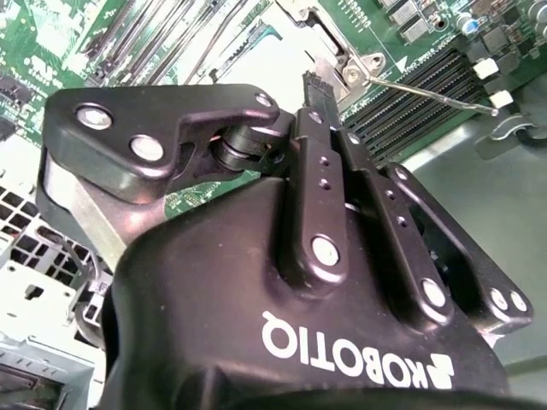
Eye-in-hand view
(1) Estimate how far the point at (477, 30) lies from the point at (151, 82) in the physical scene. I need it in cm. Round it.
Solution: Around 16 cm.
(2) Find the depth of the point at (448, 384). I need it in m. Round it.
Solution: Around 0.06 m.
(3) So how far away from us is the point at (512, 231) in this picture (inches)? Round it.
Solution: Around 6 in.
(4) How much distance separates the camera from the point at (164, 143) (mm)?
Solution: Around 72 mm.
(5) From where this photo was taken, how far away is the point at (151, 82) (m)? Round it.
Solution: Around 0.18 m.
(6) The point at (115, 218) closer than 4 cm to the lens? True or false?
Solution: False.
